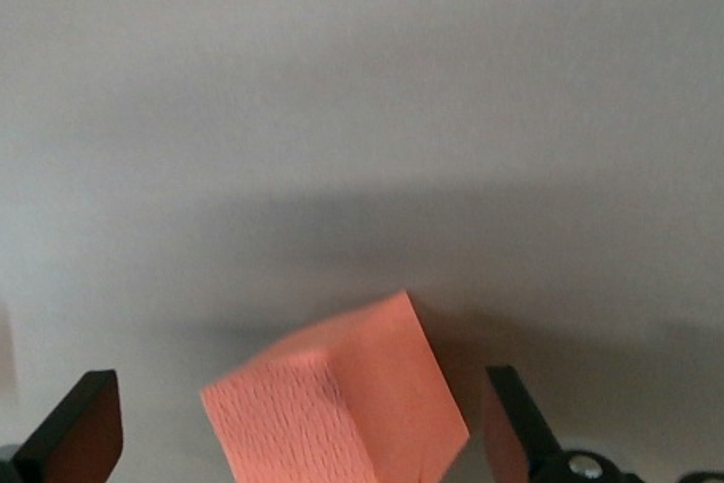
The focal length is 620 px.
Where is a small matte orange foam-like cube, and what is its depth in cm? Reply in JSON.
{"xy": [342, 428], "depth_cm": 18.7}
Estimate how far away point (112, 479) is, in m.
0.343
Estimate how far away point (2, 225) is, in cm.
38.2
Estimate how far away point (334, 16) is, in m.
0.255
